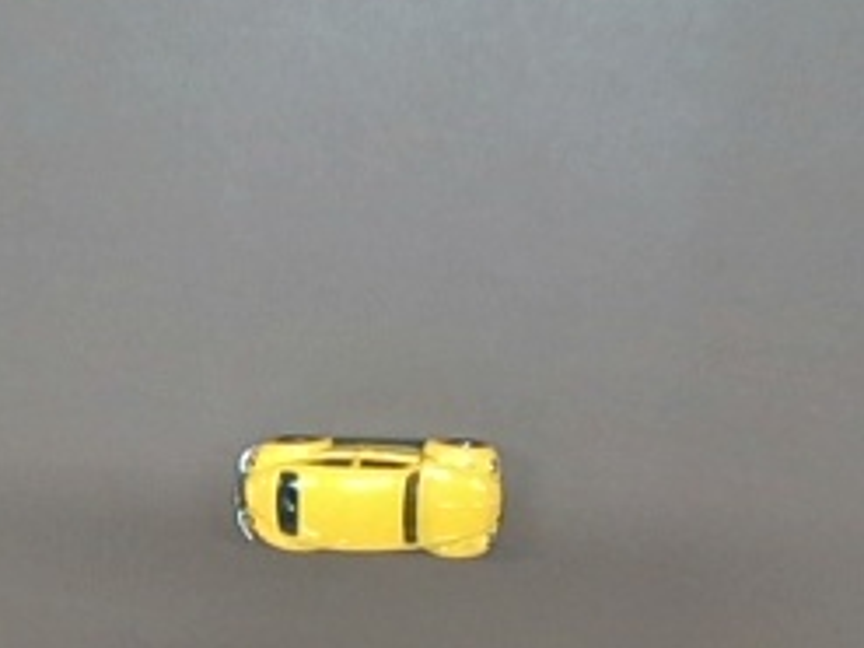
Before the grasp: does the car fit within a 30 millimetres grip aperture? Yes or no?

No.

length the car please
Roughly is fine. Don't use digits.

One hundred seven millimetres.

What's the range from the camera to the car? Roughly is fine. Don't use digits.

Five hundred forty-three millimetres.

